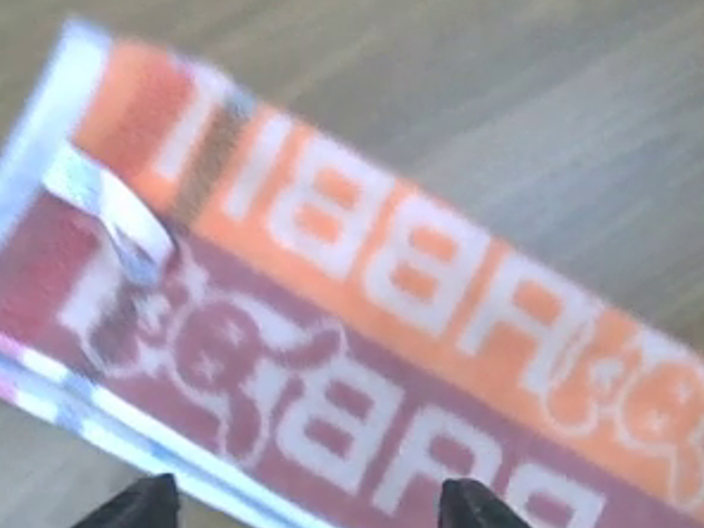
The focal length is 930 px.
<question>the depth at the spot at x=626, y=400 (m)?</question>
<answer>Around 0.334 m</answer>
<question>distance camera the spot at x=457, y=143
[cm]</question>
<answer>Around 34.9 cm</answer>
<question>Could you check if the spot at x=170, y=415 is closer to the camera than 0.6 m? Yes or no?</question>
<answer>Yes</answer>
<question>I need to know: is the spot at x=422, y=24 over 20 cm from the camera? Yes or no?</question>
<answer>Yes</answer>
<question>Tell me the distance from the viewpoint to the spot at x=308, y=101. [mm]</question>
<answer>Around 343 mm</answer>
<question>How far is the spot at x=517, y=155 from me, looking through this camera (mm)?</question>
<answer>Around 352 mm</answer>
